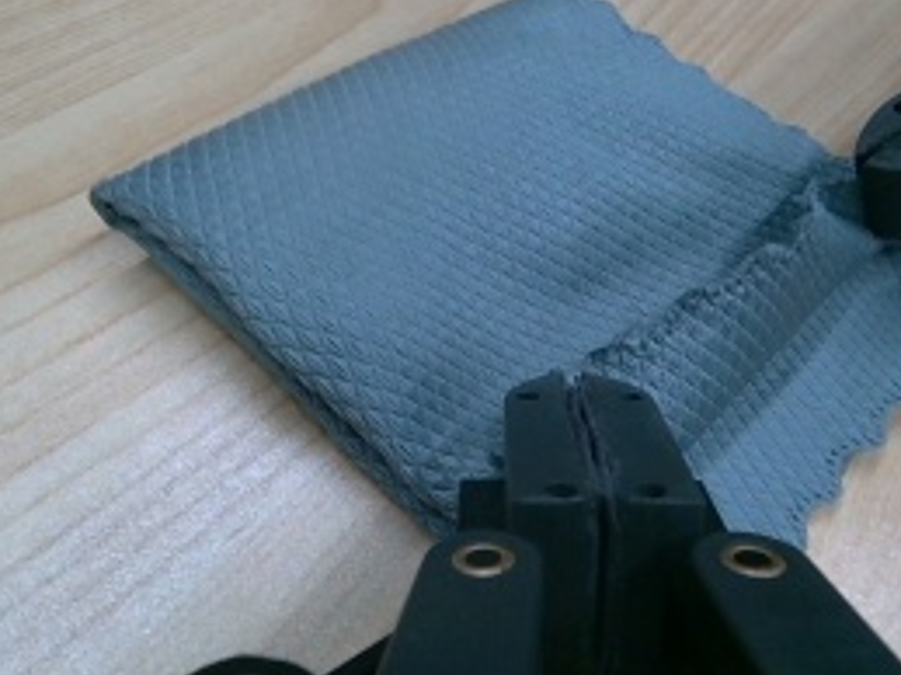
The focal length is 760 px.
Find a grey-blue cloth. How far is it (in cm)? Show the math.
Position in the image: (509, 210)
Edges: (295, 94), (833, 489)
Apparent span = sqrt((833 - 295)^2 + (489 - 94)^2) = 667 px
Actual span: about 11.1 cm
Depth = focal length * actual span / apparent span = 760 * 11.1 / 667 = 12.6 cm
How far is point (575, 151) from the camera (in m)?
0.14
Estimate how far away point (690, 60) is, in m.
0.19
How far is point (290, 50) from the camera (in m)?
0.16
